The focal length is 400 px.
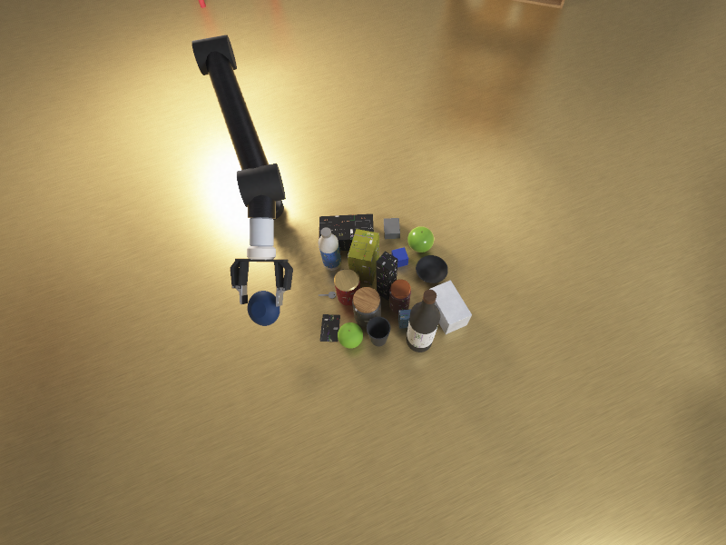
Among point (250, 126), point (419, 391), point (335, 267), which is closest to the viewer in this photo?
point (250, 126)

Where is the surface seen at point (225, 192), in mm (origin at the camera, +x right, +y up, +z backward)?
(-507, 296, -1479)

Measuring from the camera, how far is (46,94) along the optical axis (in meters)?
1.796

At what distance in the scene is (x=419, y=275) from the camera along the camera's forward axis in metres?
1.258

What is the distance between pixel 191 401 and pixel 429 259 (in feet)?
2.684

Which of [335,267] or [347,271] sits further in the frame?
[335,267]

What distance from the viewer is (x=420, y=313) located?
0.972 meters

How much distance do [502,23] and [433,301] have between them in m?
1.688

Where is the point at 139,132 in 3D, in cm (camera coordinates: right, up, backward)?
(-92.2, 57.8, -165.4)

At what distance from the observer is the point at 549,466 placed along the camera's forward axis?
39.47 inches

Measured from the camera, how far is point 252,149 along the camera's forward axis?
867mm

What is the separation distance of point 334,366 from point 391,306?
9.48 inches

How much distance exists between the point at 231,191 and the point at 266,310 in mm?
774

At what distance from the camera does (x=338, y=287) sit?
3.766 ft

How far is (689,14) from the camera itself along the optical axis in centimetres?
188.7

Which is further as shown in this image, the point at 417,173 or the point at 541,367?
the point at 417,173

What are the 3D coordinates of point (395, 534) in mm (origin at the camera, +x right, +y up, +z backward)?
(76, -618, -947)

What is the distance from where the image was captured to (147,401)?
1120 millimetres

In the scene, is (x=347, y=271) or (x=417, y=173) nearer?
(x=347, y=271)

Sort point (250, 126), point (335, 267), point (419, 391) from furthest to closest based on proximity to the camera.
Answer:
point (335, 267) → point (419, 391) → point (250, 126)

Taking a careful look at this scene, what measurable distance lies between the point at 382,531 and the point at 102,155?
5.444ft

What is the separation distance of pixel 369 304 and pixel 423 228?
1.093 feet

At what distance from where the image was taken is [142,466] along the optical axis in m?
1.041
